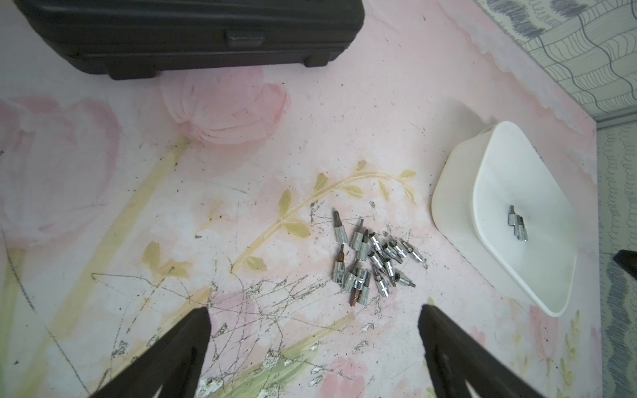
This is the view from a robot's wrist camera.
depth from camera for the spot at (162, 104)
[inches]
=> 7.3
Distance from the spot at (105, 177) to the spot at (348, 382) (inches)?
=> 11.1
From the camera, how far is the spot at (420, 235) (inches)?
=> 11.6
